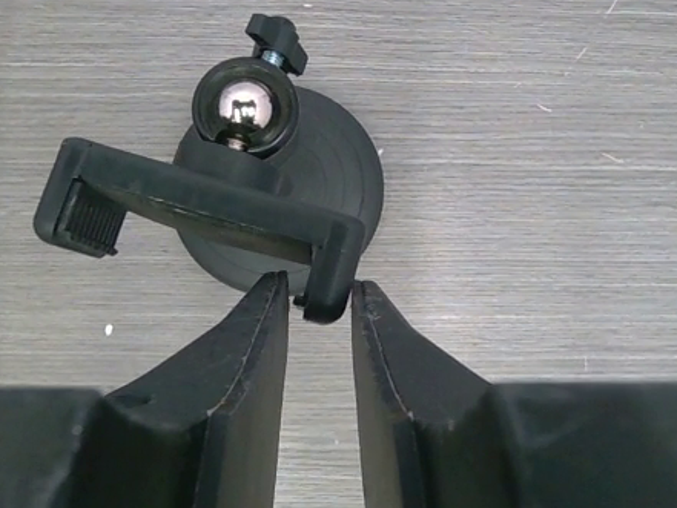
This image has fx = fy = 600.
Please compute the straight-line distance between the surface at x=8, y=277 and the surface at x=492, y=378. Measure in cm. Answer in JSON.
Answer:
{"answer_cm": 26.2}
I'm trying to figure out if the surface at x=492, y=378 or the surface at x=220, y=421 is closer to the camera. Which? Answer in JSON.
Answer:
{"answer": "surface at x=220, y=421"}
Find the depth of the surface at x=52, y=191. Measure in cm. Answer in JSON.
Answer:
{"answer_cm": 13.1}
